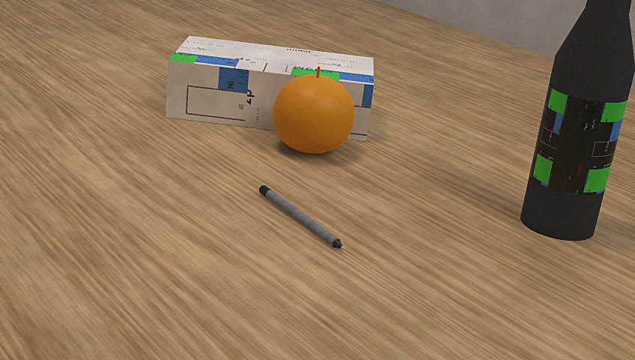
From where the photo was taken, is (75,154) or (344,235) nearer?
(344,235)

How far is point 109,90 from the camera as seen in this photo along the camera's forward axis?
92.0 cm

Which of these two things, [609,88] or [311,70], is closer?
[609,88]

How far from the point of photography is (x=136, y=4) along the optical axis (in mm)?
1320

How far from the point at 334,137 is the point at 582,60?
0.765 feet

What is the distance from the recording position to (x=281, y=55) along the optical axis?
898mm

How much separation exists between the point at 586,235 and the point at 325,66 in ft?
1.040

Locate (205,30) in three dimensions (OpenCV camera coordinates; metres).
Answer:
(-0.156, -0.208, 1.216)

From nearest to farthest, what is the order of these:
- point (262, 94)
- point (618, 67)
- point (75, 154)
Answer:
point (618, 67) < point (75, 154) < point (262, 94)

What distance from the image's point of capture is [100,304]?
1.737ft

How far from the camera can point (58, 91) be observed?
89.9 centimetres

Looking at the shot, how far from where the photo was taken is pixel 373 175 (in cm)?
77.5

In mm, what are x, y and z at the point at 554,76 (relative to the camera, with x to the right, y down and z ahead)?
(181, -79, 667)

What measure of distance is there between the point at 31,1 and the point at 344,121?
68.2 centimetres

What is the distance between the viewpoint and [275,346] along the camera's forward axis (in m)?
0.508

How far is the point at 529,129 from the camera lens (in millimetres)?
953

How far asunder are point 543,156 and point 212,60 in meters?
0.340

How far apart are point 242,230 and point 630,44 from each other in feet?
1.049

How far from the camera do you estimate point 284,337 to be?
1.699 feet

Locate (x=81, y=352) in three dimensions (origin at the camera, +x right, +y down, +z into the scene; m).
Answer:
(-0.131, 0.095, 0.482)

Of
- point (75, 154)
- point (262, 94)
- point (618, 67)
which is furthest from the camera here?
point (262, 94)

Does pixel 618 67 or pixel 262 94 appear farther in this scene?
pixel 262 94

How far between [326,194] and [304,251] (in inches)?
4.29
